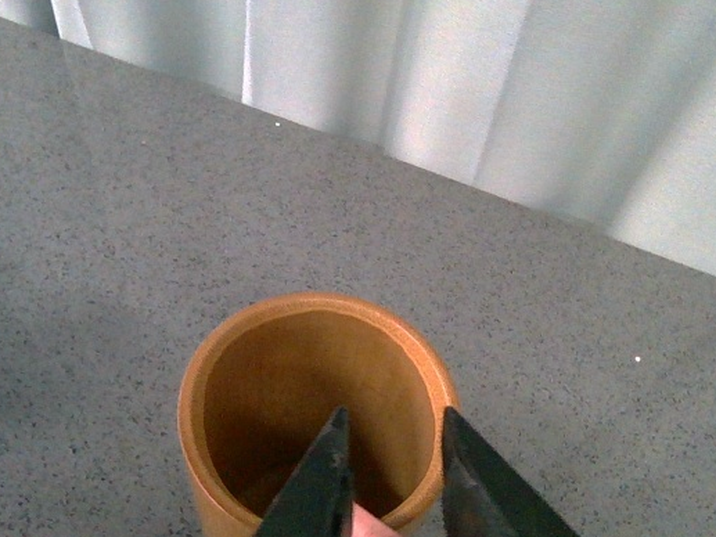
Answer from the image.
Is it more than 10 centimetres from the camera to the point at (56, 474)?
yes

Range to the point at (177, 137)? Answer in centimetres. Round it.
44 centimetres or so.

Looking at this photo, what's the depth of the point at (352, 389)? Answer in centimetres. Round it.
The point at (352, 389) sits about 19 centimetres away.

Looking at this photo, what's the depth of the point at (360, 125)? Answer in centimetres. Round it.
Approximately 50 centimetres.

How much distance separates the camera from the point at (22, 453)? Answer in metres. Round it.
Maybe 0.25 metres.

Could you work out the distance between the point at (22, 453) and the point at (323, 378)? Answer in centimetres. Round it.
~17 centimetres

